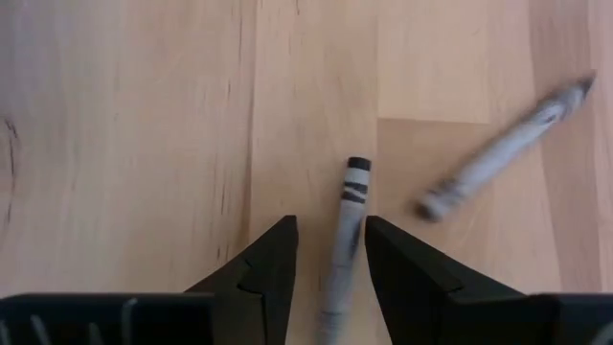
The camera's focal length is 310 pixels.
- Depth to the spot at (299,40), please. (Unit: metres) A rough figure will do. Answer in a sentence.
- The distance from the camera to the spot at (299,40) is 0.11 metres.
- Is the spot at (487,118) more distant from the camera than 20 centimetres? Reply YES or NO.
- NO
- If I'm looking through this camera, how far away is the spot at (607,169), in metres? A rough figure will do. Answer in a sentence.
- In this image, the depth of the spot at (607,169) is roughly 0.12 metres.
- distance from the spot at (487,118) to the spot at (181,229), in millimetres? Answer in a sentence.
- Taking depth into account, the spot at (487,118) and the spot at (181,229) are 115 millimetres apart.
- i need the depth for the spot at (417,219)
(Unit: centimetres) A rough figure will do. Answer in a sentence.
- The range from the camera to the spot at (417,219) is 11 centimetres.
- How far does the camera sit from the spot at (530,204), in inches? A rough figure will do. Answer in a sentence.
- Seen from the camera, the spot at (530,204) lies at a depth of 5 inches.
